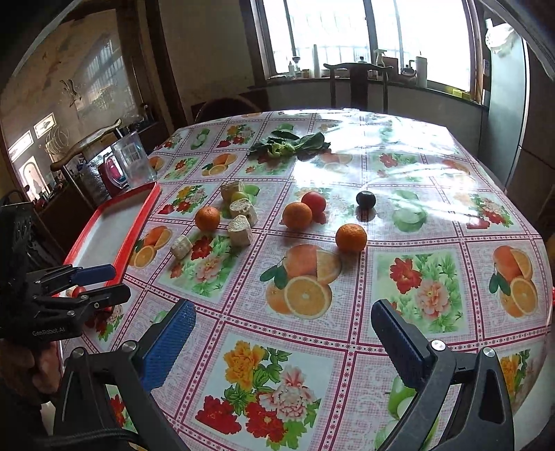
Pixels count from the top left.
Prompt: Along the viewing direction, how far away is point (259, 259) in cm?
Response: about 24.6 cm

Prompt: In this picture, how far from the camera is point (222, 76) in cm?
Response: about 137.6 cm

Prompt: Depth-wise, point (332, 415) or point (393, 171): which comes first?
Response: point (332, 415)

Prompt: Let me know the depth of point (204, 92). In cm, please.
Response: about 149.4 cm

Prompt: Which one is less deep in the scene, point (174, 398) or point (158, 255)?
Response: point (174, 398)

